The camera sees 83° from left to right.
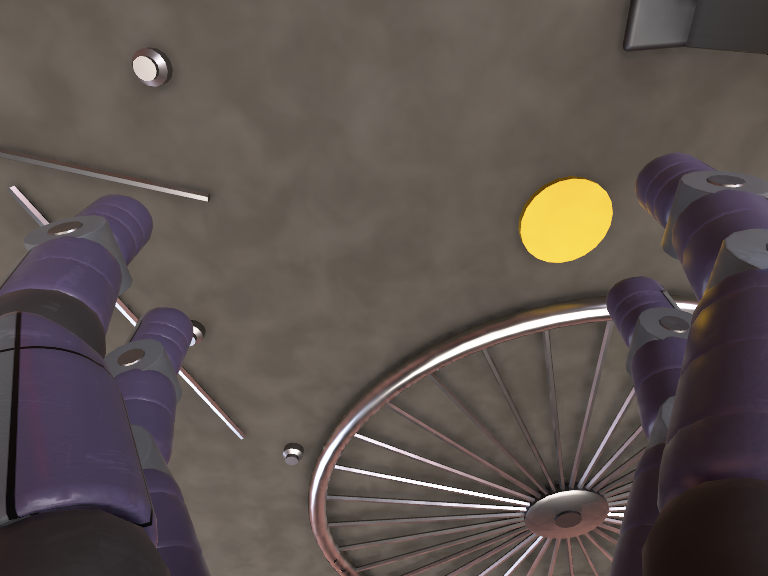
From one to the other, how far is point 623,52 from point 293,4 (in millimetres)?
212

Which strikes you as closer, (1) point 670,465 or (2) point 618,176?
(1) point 670,465

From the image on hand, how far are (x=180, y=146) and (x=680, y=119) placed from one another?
0.352 metres

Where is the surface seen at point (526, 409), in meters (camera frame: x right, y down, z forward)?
(0.148, 0.126, 0.453)

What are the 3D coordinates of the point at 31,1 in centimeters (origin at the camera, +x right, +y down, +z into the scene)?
(-21.3, -17.3, 26.4)

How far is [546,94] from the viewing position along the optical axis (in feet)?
0.967

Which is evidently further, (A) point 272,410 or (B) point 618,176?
(A) point 272,410

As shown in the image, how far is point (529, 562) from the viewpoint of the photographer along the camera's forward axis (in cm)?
61.2

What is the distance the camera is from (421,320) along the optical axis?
39.2 cm

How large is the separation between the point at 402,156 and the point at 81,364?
0.276 m

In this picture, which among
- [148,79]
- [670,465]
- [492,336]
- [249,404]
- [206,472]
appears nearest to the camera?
[670,465]

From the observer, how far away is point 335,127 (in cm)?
30.4

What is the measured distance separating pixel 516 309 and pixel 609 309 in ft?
0.757

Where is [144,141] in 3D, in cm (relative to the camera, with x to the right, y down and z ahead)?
(-16.9, -10.3, 30.8)

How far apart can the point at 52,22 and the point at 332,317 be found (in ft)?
0.903

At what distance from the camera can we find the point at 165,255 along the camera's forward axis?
0.355 m

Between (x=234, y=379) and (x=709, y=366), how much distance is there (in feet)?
1.380

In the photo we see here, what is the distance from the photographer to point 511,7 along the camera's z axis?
10.57 inches

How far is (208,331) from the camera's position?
395 mm

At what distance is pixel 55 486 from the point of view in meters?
0.047

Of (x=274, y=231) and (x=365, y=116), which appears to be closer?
(x=365, y=116)

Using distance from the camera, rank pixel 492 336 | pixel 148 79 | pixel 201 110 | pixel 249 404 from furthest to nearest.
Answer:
1. pixel 249 404
2. pixel 492 336
3. pixel 201 110
4. pixel 148 79

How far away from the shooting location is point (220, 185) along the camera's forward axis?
1.066 feet
